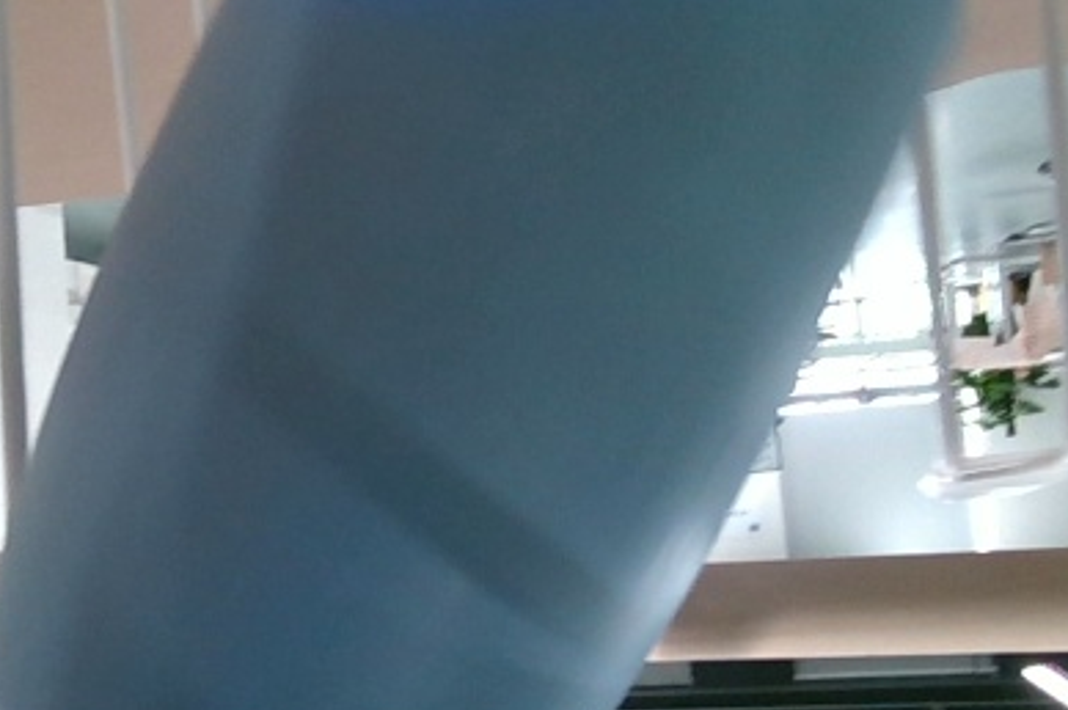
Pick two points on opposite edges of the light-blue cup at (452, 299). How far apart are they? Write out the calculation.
True span ~ 6.6 cm
Endpoints: (155, 151), (753, 450)
Apparent span = sqrt((753 - 155)**2 + (450 - 151)**2) = 669 px
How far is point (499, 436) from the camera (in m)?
0.10
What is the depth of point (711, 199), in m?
0.09
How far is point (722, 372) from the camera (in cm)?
10.0
